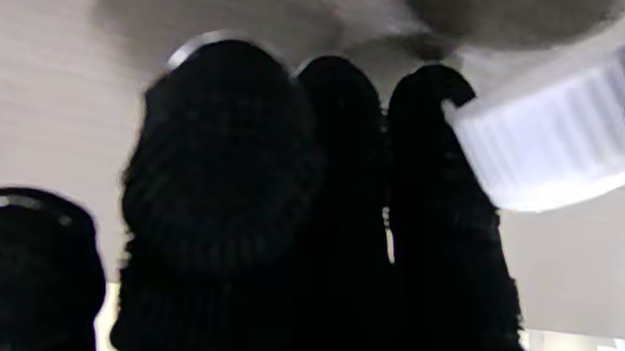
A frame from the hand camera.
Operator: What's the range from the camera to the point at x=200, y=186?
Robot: I'd estimate 66 millimeters.
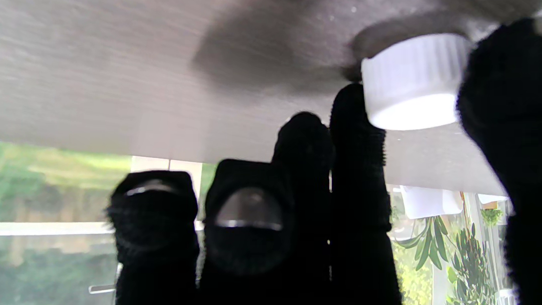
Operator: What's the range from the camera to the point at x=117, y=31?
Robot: I'd estimate 73 millimeters.
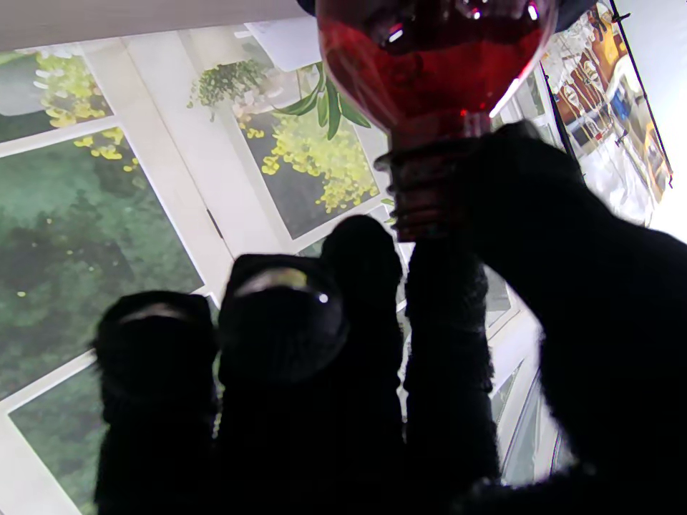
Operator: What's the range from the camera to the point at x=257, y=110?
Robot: I'd estimate 514 millimeters.
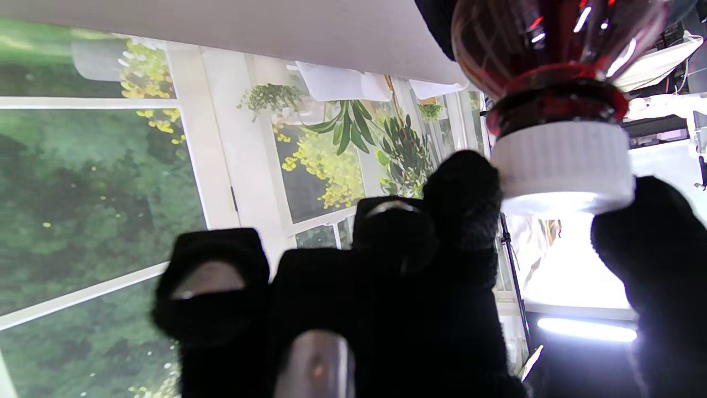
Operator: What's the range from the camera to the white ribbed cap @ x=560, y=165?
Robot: I'd estimate 96 millimeters.
